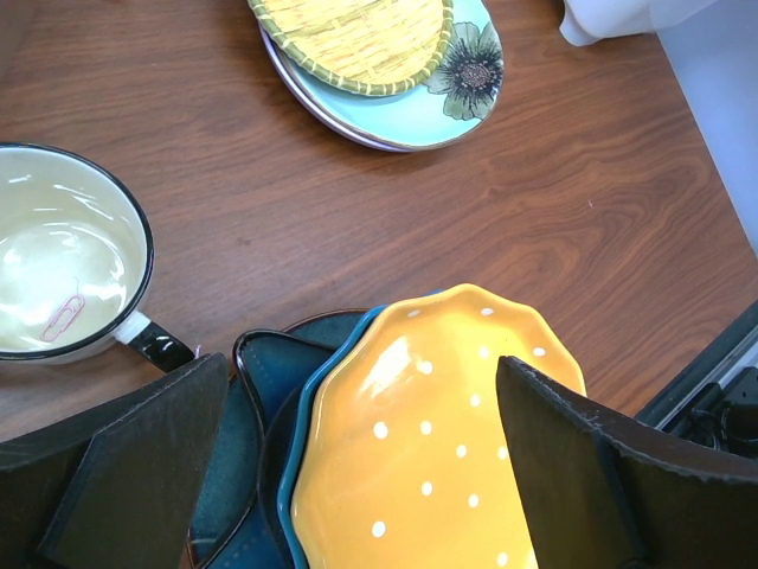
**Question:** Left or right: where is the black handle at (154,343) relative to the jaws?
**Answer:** Left.

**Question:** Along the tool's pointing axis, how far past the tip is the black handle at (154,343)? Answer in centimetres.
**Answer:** Around 3.9 cm.

